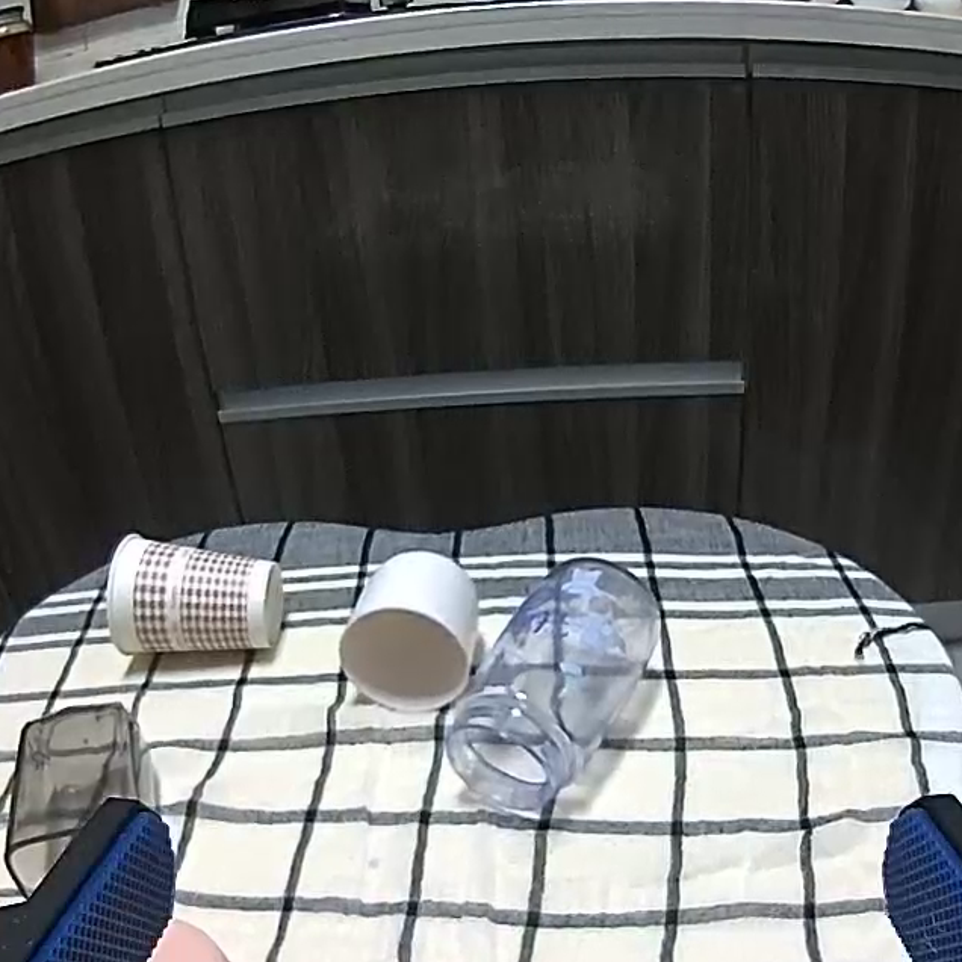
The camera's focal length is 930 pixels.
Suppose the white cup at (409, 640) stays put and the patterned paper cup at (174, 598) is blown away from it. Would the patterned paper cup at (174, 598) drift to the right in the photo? no
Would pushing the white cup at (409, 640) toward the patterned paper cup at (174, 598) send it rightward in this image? no
